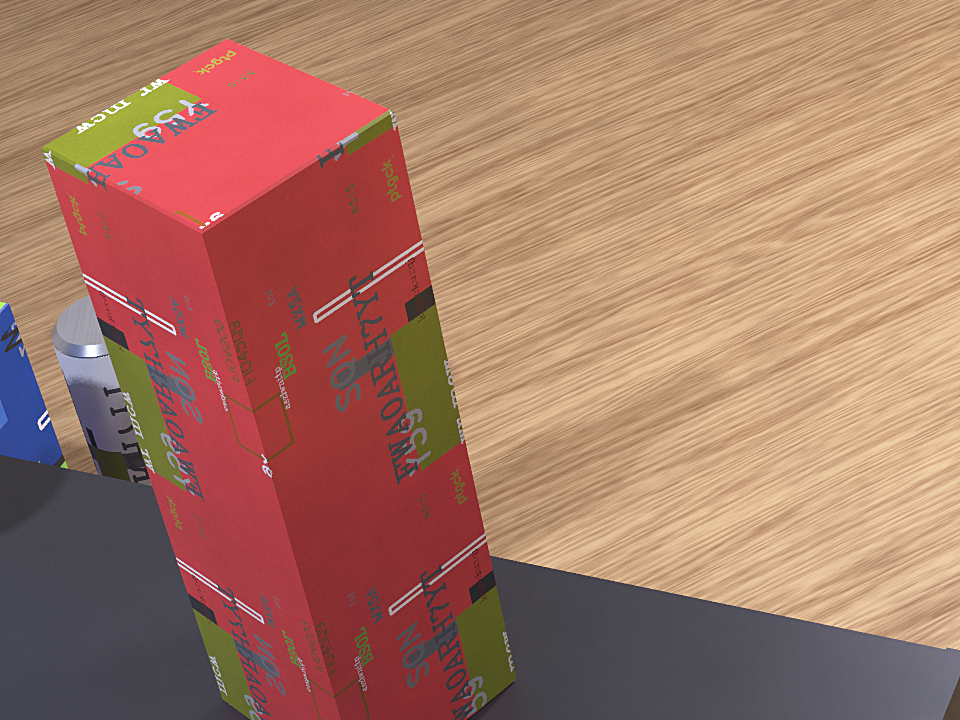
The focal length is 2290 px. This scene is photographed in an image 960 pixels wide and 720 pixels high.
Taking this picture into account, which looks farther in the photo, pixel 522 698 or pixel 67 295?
pixel 67 295

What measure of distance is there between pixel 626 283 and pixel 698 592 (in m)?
0.260

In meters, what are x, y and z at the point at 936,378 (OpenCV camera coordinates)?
(0.240, 0.010, 1.204)

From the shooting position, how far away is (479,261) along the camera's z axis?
135.4cm

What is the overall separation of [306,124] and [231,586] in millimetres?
162

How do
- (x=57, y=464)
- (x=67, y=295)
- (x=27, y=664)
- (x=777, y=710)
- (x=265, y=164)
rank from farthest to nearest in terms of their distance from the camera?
(x=67, y=295)
(x=57, y=464)
(x=27, y=664)
(x=777, y=710)
(x=265, y=164)

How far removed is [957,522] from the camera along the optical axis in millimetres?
1116

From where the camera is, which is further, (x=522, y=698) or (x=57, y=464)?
(x=57, y=464)

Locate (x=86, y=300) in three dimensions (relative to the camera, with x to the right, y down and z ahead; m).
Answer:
(-0.197, -0.030, 1.148)

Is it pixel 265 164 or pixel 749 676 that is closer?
pixel 265 164

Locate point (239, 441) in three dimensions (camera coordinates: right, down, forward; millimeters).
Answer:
(-67, 23, 642)

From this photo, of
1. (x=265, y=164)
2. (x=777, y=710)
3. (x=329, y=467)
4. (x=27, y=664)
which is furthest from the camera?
(x=27, y=664)

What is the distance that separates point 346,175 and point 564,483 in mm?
586

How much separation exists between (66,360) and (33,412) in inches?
2.92

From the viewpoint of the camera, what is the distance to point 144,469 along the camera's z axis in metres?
1.161

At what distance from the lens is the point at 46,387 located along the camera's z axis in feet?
4.345

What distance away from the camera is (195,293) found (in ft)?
2.003

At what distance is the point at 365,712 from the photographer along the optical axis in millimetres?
706

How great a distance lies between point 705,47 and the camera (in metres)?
1.504

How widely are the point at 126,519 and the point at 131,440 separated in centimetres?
30.0

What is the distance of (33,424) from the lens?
3.466 ft

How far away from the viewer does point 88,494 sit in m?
0.867

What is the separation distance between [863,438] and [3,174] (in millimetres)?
640
